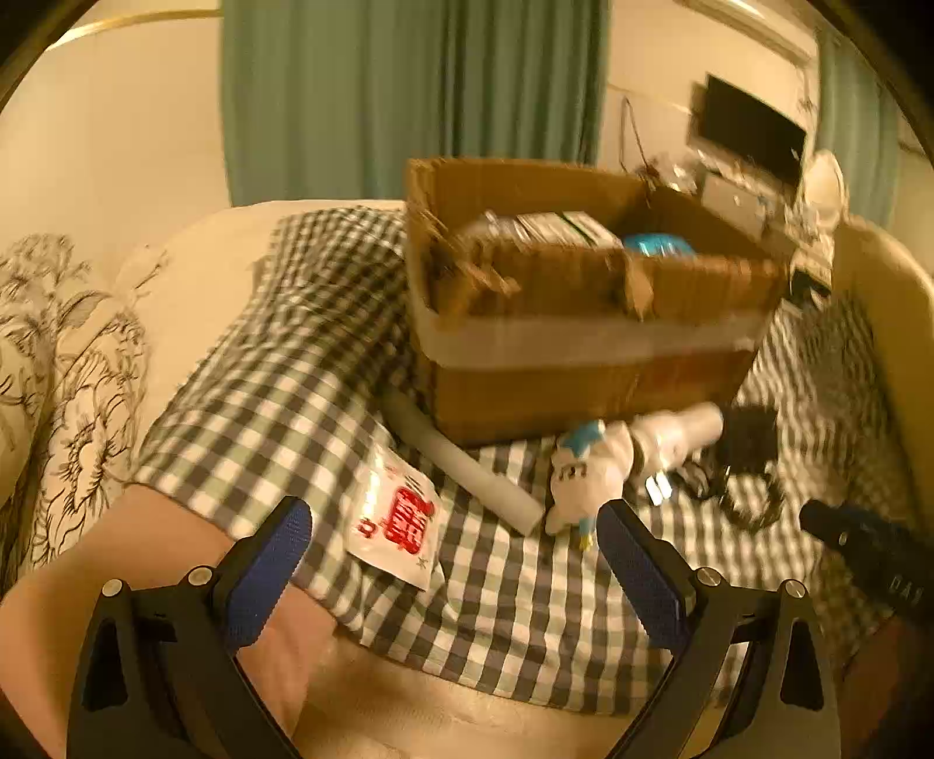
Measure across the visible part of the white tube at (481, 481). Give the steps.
Actual size ≈ 12.4 cm
Opposite edges: (382, 401), (538, 526)
Size in the image = √((538 − 382)² + (526 − 401)²) = 200 px
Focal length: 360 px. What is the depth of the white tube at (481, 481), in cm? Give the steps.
Depth = focal length × actual size / size in the image = 360 × 12.4 / 200 = 22.3 cm
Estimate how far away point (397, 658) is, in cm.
14.3
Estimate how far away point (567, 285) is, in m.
0.142
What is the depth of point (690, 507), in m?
0.205
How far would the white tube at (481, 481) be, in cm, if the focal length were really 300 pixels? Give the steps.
Depth = focal length × actual size / size in the image = 300 × 12.4 / 200 = 18.6 cm
